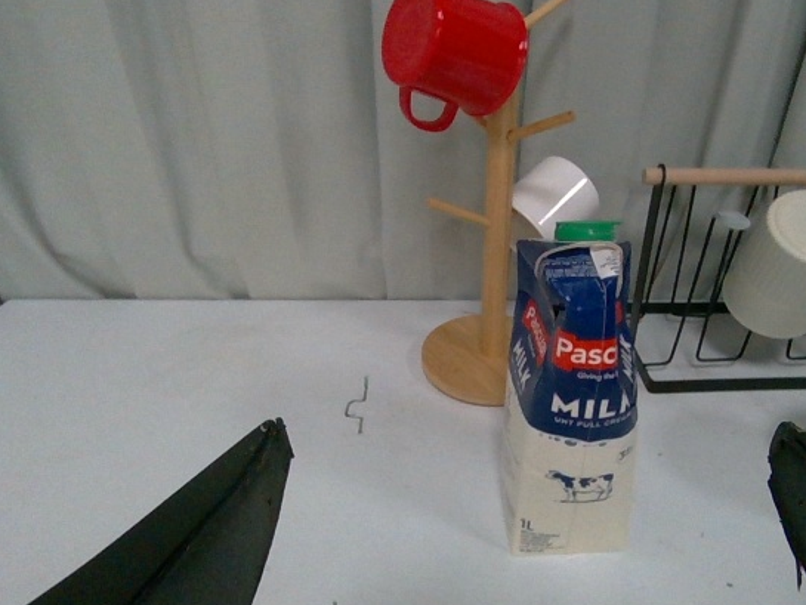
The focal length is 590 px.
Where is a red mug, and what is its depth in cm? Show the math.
Location: (453, 45)
Edges: (383, 37), (517, 84)
Apparent size = √((517 - 383)² + (84 - 37)²) = 142 px
Actual size ≈ 9.0 cm
Distance from the camera = focal length × actual size / apparent size = 590 × 9.0 / 142 = 37.4 cm
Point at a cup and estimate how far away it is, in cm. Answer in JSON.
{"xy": [800, 252], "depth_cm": 41.5}
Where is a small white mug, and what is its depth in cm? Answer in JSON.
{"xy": [555, 193], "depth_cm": 47.1}
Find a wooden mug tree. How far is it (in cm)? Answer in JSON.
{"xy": [466, 351], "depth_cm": 53.2}
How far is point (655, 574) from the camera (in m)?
0.35
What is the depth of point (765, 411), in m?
0.49
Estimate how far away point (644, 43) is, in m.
0.47
